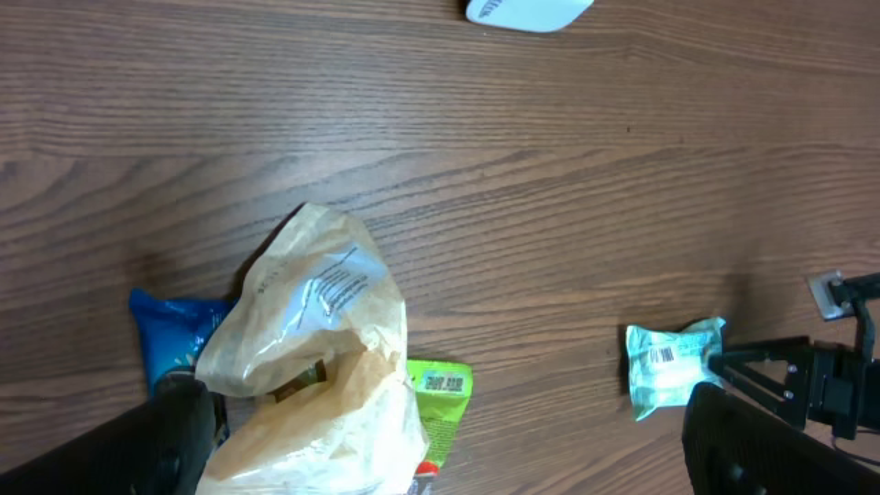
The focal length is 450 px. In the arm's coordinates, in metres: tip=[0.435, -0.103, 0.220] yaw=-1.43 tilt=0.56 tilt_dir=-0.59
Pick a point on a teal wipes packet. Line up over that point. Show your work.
Teal wipes packet: pixel (667, 355)
Where the gripper would land: (326, 297)
Offset right in the picture ≈ 0.315 m
Offset up in the picture ≈ -0.078 m
Picture right, in the arm's axes = (cos(yaw), sin(yaw)) = (cos(-1.43), sin(-1.43)) = (0.140, -0.990)
Picture up, in the arm's axes = (-sin(yaw), cos(yaw)) = (0.990, 0.140)
Move = offset right · picture right + offset up · picture up = 0.315 · (0.140, -0.990) + (-0.078) · (0.990, 0.140) = (-0.033, -0.323) m
Target = tip + move = (0.435, -0.103) + (-0.033, -0.323) = (0.402, -0.426) m
Length of the move = √((-0.033)² + (-0.323)²) = 0.325 m
Lined up to begin with (within 0.02 m)? 0.325 ≥ 0.02, so no
